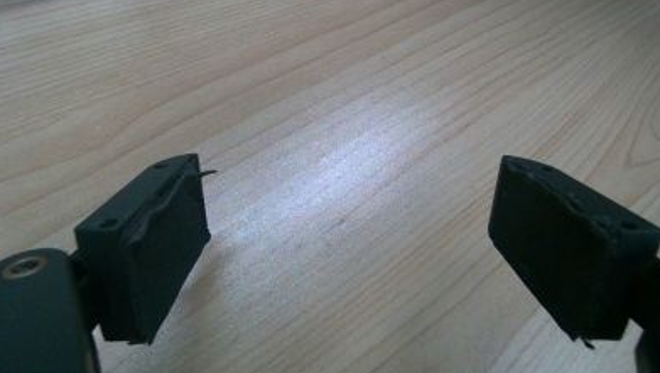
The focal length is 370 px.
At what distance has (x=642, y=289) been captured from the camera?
0.219 feet

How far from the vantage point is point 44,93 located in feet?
0.43

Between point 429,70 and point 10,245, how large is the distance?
6.82 inches

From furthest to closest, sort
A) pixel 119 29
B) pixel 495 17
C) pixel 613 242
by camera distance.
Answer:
pixel 495 17 → pixel 119 29 → pixel 613 242

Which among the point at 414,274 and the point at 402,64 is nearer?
the point at 414,274

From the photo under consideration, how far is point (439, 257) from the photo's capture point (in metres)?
0.13

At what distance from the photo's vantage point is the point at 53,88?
0.13 m

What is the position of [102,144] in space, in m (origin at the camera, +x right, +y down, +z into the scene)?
(-0.080, -0.015, 0.127)

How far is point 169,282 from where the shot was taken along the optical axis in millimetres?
81

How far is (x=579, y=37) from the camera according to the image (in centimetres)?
20.6

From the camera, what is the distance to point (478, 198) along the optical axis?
147 millimetres

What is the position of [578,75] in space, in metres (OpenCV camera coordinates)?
(0.131, -0.059, 0.192)

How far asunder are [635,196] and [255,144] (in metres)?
0.17

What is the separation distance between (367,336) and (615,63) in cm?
20.5

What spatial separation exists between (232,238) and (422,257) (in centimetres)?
6.7

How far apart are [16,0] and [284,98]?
0.12 meters

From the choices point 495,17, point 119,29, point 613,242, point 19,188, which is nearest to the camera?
point 613,242

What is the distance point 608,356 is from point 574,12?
0.629ft

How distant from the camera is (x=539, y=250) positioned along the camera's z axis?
0.276ft

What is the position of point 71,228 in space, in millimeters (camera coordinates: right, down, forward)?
(-81, 13, 114)

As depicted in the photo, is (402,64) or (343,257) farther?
(402,64)

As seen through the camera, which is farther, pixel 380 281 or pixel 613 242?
pixel 380 281

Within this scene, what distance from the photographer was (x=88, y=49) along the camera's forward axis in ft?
0.47
